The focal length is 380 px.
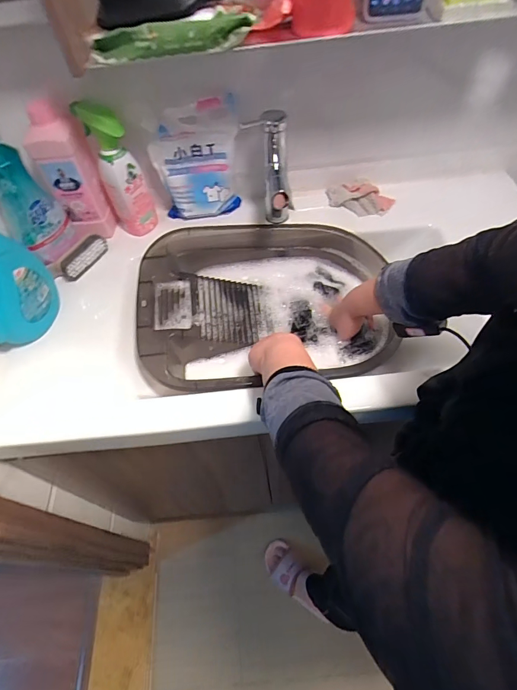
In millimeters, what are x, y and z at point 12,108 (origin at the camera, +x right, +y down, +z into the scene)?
(-389, -373, 598)

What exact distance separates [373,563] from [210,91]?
2.211 feet

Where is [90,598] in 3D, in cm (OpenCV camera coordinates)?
(-51.6, 77.9, 116.1)

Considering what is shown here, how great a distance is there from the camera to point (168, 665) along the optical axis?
3.516ft

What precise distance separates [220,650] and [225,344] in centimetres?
99.3

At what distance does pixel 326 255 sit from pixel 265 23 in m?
0.390

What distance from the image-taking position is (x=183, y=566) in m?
1.206

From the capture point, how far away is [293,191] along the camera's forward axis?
0.815 m

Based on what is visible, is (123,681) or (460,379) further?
(123,681)

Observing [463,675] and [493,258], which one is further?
[493,258]

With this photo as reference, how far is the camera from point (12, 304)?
58.9cm

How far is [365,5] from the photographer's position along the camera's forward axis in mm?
525

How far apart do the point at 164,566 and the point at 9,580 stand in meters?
0.485

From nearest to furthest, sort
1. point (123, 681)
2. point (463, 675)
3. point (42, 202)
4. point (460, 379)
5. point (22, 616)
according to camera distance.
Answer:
point (463, 675) → point (460, 379) → point (42, 202) → point (123, 681) → point (22, 616)

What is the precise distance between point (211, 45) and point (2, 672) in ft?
5.267

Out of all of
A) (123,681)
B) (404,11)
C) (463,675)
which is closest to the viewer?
(463,675)

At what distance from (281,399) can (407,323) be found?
0.257m

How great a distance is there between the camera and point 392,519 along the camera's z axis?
215 millimetres

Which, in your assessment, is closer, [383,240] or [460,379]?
[460,379]

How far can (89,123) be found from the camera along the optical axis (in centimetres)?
61.4

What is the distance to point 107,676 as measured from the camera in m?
1.050

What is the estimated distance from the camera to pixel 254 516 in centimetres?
127.0

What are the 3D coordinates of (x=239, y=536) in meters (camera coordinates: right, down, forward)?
(-0.064, 0.633, 1.255)
